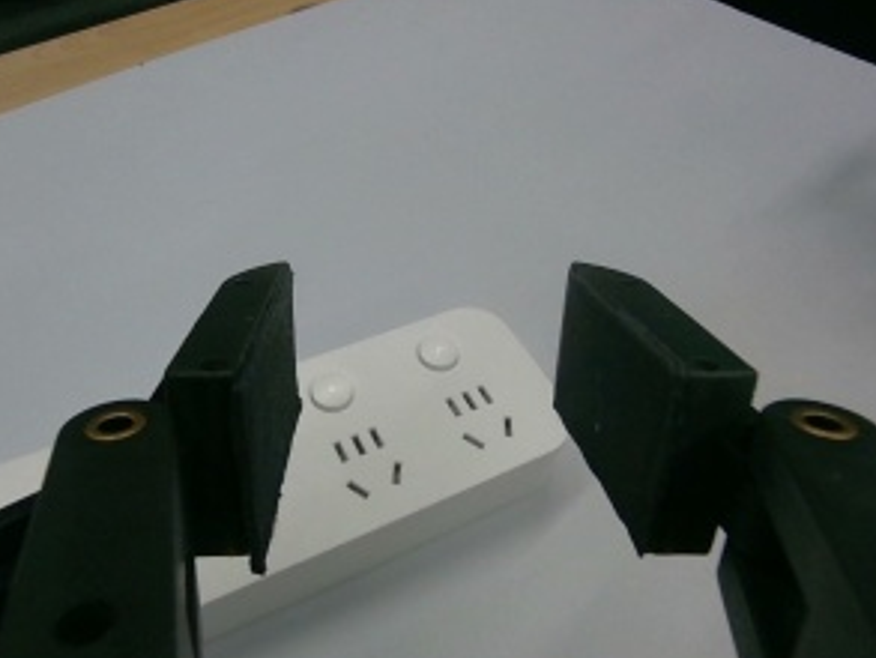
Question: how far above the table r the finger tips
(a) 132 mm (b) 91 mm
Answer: a

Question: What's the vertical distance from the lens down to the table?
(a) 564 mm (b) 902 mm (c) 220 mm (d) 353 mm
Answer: c

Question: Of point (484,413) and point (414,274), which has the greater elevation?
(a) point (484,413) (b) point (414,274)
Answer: a

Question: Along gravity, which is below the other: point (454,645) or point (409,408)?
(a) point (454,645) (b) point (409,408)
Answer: a

